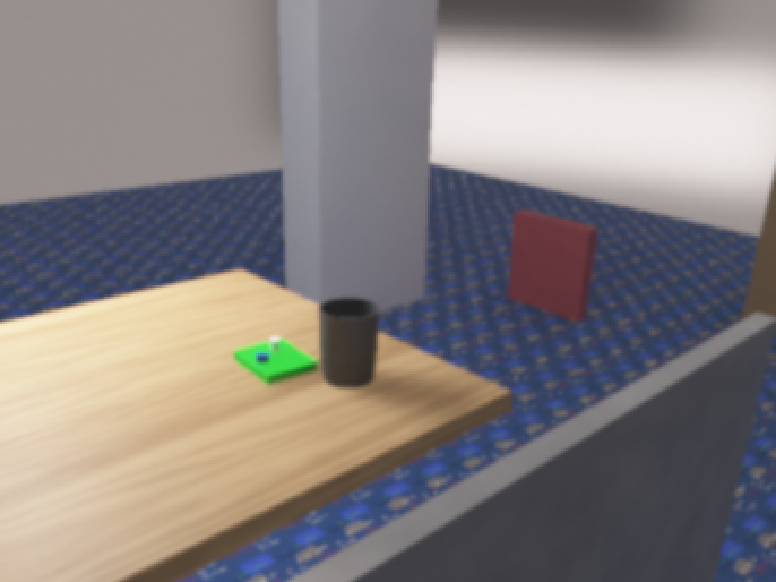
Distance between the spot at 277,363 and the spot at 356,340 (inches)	4.8
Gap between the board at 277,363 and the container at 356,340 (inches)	0.4
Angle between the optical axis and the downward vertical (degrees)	70
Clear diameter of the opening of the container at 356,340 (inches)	2.7
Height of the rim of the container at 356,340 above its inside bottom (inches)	3.5
